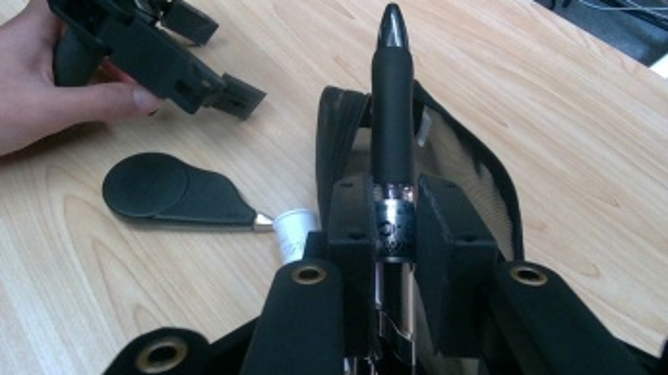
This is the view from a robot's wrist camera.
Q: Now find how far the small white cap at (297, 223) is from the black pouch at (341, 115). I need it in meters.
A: 0.064 m.
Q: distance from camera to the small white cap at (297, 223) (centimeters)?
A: 23.1 cm.
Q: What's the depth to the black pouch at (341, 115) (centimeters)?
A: 22.3 cm.
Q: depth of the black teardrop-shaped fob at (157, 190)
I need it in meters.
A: 0.244 m.
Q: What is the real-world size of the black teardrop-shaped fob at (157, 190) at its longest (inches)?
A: 3.0 in.
